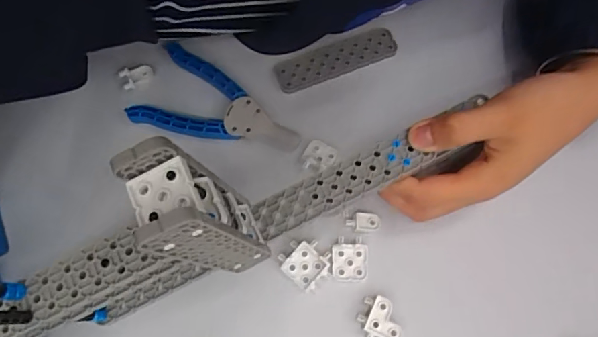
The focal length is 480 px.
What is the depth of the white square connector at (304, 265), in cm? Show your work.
Edges: (291, 241), (326, 277)
Physical size across the line of sight ≈ 3.5 cm
Apparent size = √((326 − 291)² + (277 − 241)²) = 50 px
Distance = focal length × physical size / apparent size = 480 × 3.5 / 50 = 33.6 cm
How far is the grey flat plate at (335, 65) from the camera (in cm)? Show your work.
Edges: (277, 81), (393, 37)
Physical size across the line of sight ≈ 10.0 cm
Apparent size = √((393 − 277)² + (81 − 37)²) = 124 px
Distance = focal length × physical size / apparent size = 480 × 10.0 / 124 = 38.7 cm
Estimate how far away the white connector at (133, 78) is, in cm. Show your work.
Edges: (118, 76), (153, 69)
Physical size across the line of sight ≈ 2.8 cm
Apparent size = √((153 − 118)² + (76 − 69)²) = 36 px
Distance = focal length × physical size / apparent size = 480 × 2.8 / 36 = 37.3 cm
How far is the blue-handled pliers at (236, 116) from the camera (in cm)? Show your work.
Edges: (171, 58), (299, 137)
Physical size across the line of sight ≈ 11.5 cm
Apparent size = √((299 − 171)² + (137 − 58)²) = 150 px
Distance = focal length × physical size / apparent size = 480 × 11.5 / 150 = 36.8 cm
